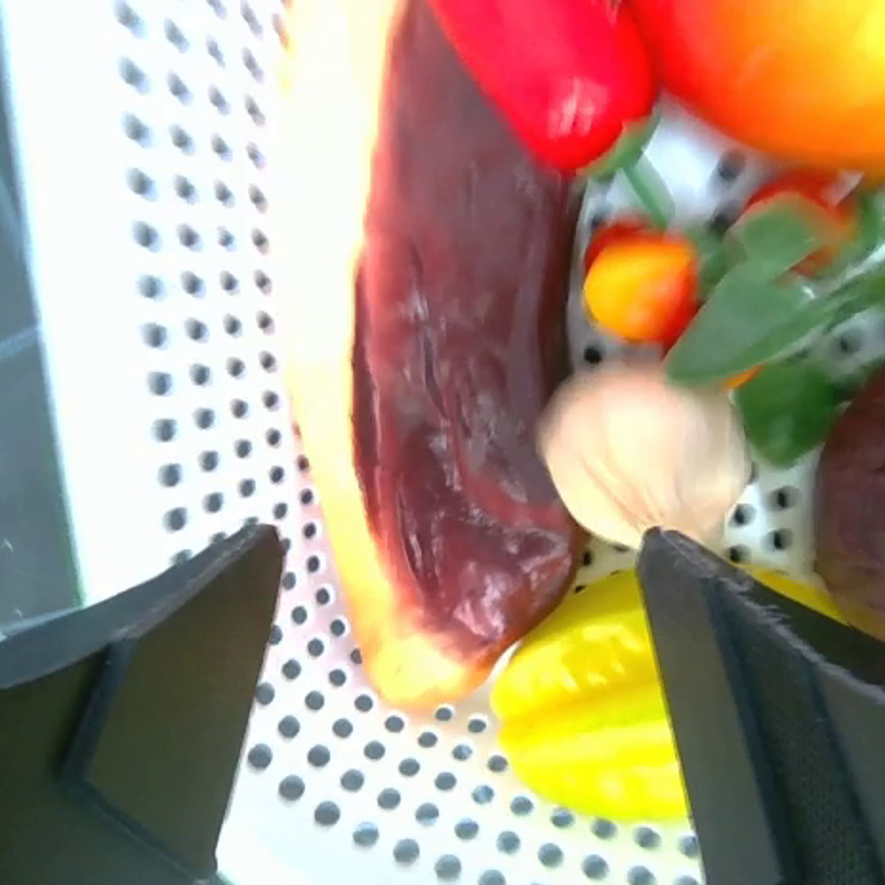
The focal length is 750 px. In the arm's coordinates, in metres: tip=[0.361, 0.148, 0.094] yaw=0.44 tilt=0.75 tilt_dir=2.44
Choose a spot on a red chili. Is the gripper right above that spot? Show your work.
Red chili: at (565, 67)
Going straight down, the gripper lands at: (531, 488)
Error right in the picture ≈ 0.013 m
Error up in the picture ≈ 0.093 m
Picture right, in the arm's axes = (cos(yaw), sin(yaw)) = (cos(0.44), sin(0.44)) = (0.905, 0.426)
Picture up, in the arm's axes = (-sin(yaw), cos(yaw)) = (-0.426, 0.905)
Move = error right × picture right + error up × picture up = 0.013 × (0.905, 0.426) + 0.093 × (-0.426, 0.905) = (-0.028, 0.090) m
Goal = tip + move = (0.361, 0.148) + (-0.028, 0.090) = (0.333, 0.238) m
Length of the move = √((-0.028)² + 0.090²) = 0.094 m
Lined up (within 0.02 m)? 0.094 ≥ 0.02, so no
